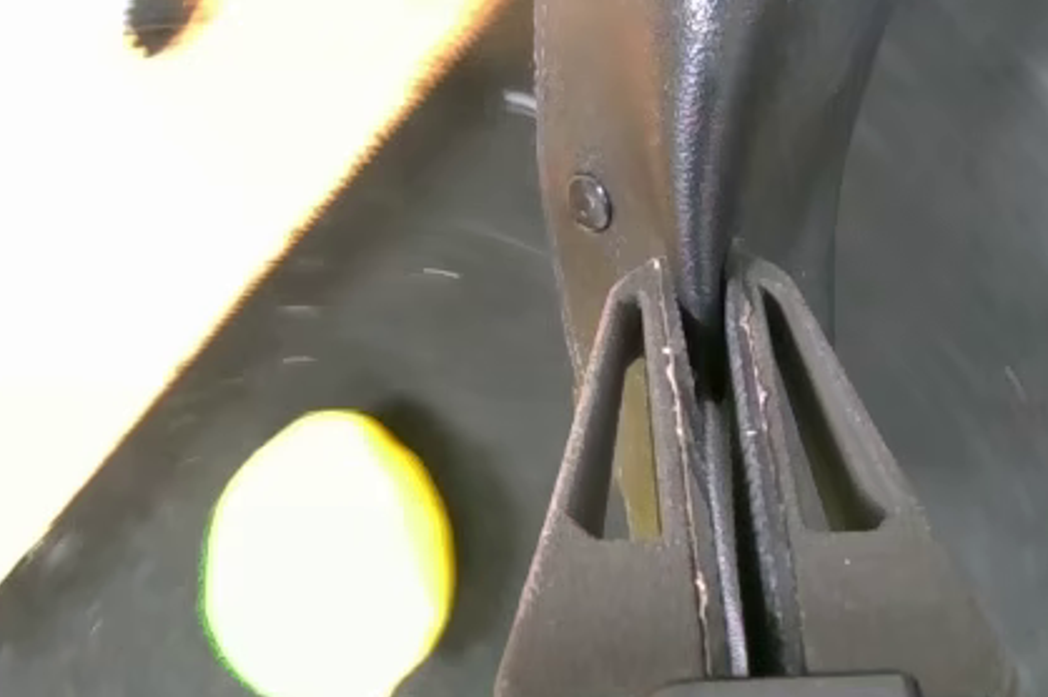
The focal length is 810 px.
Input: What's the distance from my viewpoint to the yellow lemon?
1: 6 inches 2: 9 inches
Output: 2
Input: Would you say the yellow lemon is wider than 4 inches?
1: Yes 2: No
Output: 2
